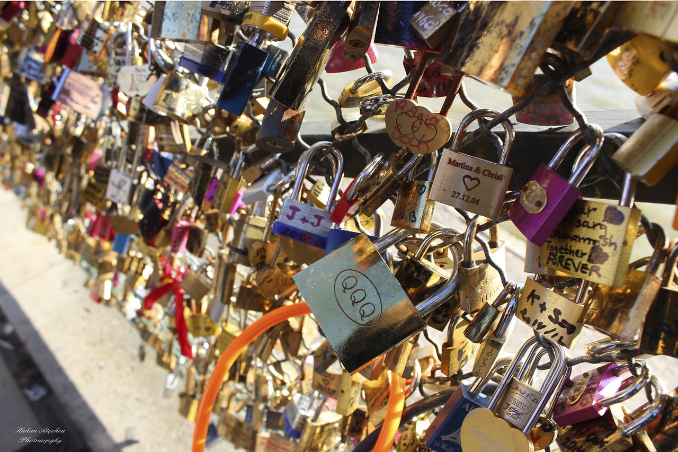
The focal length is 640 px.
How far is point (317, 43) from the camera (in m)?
0.34
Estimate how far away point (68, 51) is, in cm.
74.4
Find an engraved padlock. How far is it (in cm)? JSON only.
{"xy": [364, 301], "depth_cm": 32.1}
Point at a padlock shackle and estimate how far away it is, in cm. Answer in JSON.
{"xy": [547, 386], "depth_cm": 31.5}
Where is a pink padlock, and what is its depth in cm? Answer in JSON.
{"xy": [552, 191], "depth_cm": 28.9}
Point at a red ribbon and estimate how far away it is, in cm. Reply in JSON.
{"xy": [177, 307], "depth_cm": 67.8}
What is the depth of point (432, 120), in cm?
32.4
